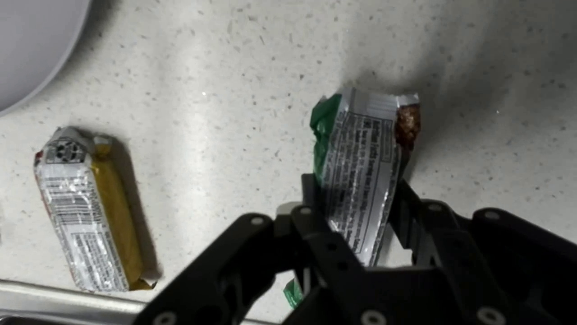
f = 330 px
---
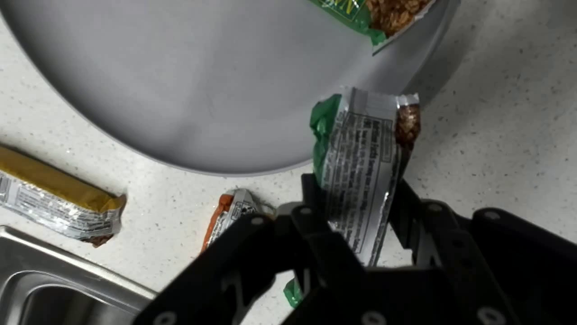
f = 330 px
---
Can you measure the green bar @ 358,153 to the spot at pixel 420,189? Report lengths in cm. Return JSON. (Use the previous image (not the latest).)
{"answer_cm": 7.3}
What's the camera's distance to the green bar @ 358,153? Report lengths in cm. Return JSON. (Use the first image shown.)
{"answer_cm": 13.9}
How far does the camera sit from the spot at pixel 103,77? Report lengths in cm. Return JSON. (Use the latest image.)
{"answer_cm": 21.7}
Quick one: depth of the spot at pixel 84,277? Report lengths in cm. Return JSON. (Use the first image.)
{"answer_cm": 21.1}
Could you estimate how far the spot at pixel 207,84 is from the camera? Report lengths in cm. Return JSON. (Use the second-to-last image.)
{"answer_cm": 17.7}
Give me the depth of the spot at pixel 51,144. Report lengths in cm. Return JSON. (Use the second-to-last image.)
{"answer_cm": 18.5}
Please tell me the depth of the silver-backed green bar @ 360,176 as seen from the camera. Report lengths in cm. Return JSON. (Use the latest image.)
{"answer_cm": 14.0}
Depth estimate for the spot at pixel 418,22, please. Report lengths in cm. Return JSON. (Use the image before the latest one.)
{"answer_cm": 15.4}
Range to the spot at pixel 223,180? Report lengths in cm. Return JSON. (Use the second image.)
{"answer_cm": 24.9}
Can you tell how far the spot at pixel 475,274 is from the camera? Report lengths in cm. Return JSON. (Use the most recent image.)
{"answer_cm": 8.7}
